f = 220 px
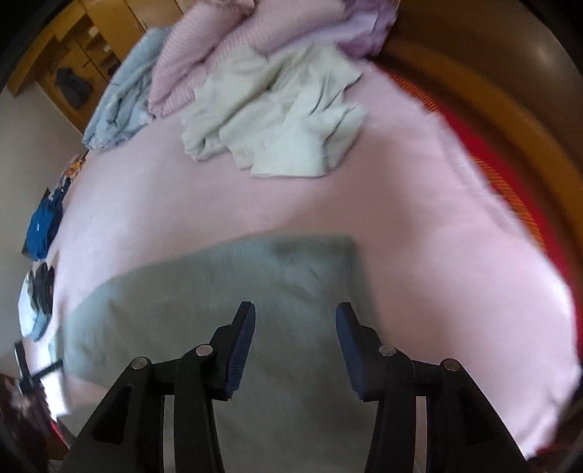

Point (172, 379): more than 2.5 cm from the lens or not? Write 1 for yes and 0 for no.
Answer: 1
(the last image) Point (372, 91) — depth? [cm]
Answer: 29.2 cm
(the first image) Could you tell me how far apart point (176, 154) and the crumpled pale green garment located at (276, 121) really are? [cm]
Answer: 22.1 cm
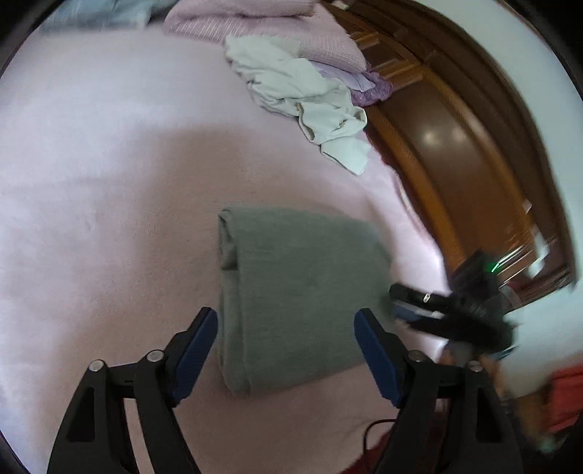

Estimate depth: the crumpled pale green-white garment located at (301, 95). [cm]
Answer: 34.0 cm
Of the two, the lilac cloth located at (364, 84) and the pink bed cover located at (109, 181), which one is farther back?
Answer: the lilac cloth
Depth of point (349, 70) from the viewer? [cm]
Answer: 50.1 cm
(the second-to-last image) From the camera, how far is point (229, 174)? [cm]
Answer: 28.3 cm
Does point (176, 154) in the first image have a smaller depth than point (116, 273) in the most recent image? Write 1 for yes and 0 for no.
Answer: 0
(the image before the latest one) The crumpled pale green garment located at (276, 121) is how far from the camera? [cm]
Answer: 26.3 cm
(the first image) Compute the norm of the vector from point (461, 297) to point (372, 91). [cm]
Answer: 33.9 cm
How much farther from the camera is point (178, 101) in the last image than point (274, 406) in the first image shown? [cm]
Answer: 8.7 cm
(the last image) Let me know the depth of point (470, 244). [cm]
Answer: 47.2 cm
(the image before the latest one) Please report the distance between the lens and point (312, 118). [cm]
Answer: 24.1 cm
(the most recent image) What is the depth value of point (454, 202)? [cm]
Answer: 49.0 cm
